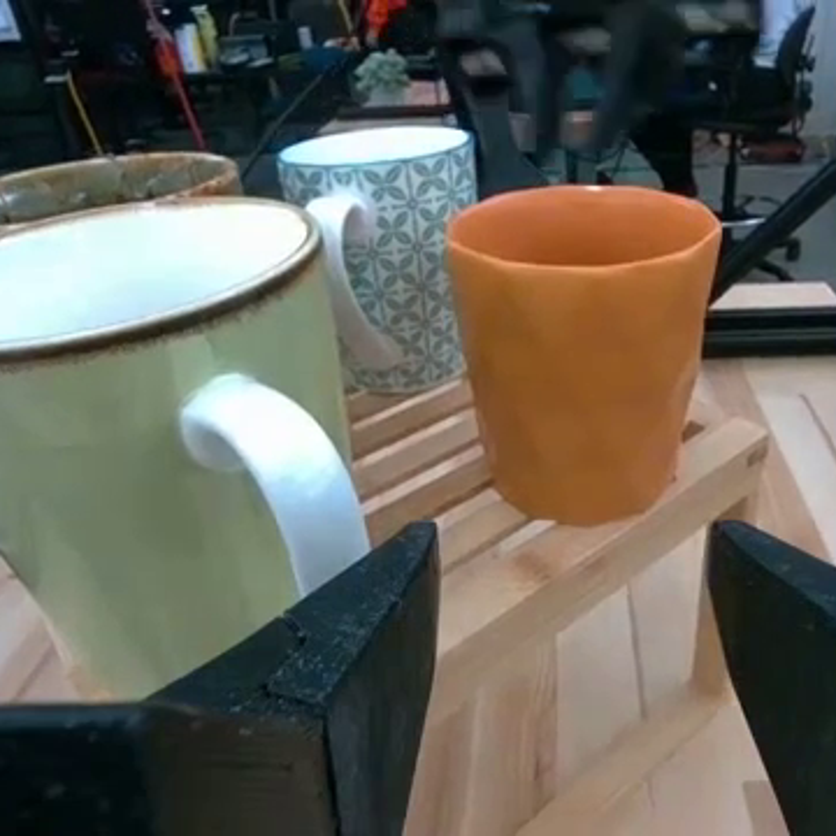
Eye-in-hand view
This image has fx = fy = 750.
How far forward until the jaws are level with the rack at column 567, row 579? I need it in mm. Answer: 121
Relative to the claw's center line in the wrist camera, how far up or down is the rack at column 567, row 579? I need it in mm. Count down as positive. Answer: 78
